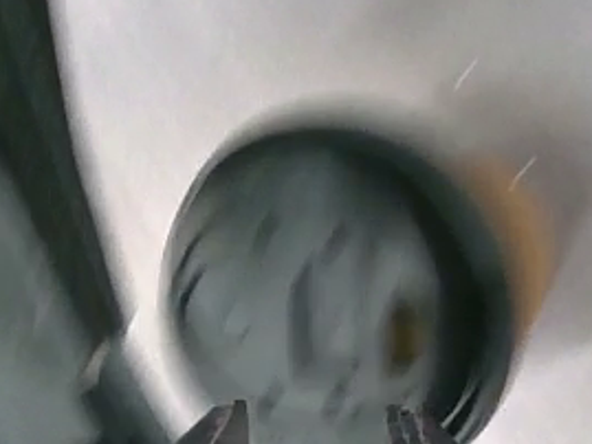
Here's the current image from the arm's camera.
Depth reading at the spot at x=518, y=293? Roughly 0.175 metres.
Give me the range from the camera to the spot at x=273, y=249. Roughly 0.187 metres.
Guess how far the spot at x=337, y=317 is from the lens. Roughly 0.182 metres.
I want to know how far the spot at x=527, y=176 is from the camera. Roughly 0.260 metres.
how far away is the spot at x=544, y=352 from the camera in this shot Roughly 0.262 metres.
